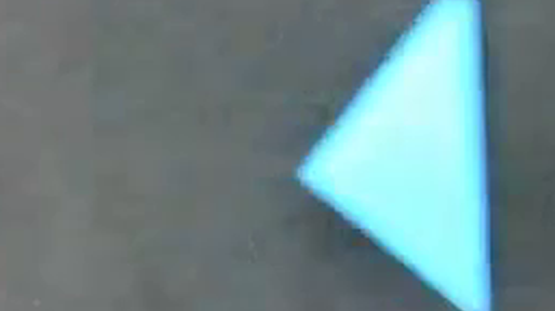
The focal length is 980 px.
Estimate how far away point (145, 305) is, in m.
0.161
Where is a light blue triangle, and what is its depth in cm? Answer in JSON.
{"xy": [396, 167], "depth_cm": 14.8}
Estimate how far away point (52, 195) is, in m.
0.156
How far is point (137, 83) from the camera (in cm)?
15.1
